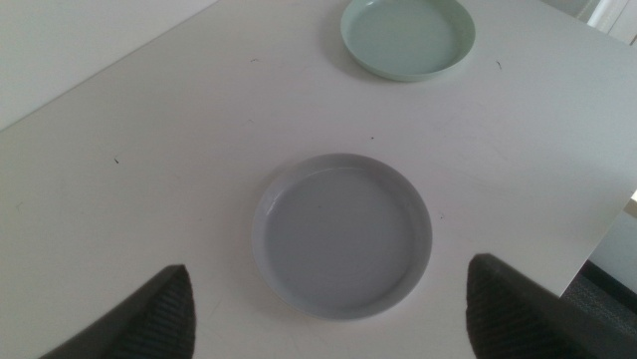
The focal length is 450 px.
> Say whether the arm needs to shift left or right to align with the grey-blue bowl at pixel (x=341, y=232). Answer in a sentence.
I'd say right.
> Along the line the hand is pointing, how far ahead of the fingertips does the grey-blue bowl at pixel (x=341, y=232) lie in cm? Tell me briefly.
33.8 cm more.
